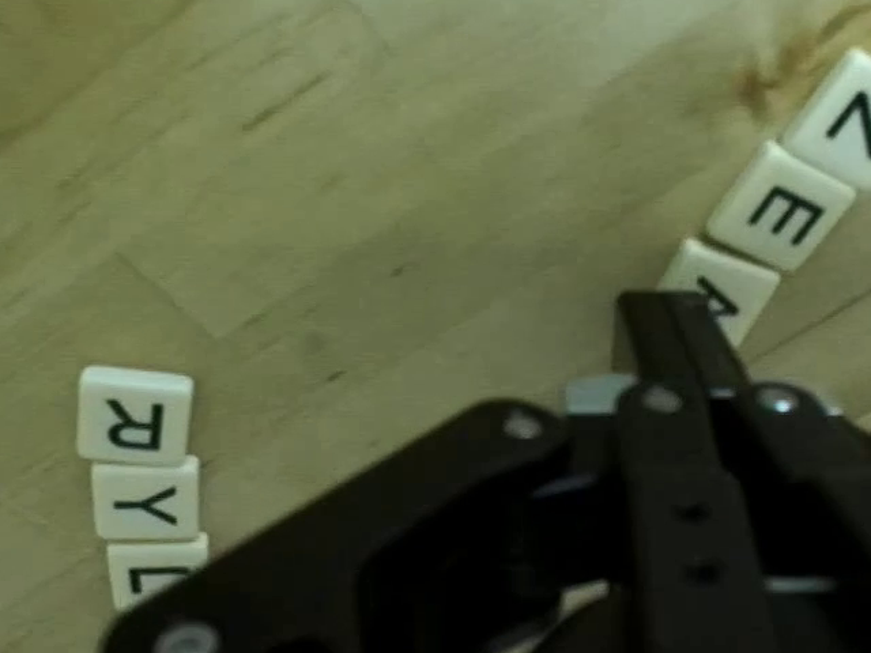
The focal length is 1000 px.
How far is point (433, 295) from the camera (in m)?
0.173
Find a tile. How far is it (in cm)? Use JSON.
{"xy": [779, 211], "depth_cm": 16.8}
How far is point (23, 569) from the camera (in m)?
0.197
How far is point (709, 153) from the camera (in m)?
0.164
